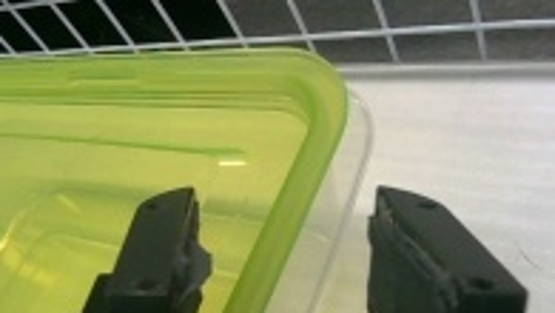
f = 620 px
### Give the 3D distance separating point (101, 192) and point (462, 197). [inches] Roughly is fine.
3 inches

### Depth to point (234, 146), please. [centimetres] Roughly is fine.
14 centimetres

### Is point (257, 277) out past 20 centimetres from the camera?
No

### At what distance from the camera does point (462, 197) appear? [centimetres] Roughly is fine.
15 centimetres

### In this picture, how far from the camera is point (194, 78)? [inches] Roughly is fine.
6 inches

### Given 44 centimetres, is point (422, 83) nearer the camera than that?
Yes

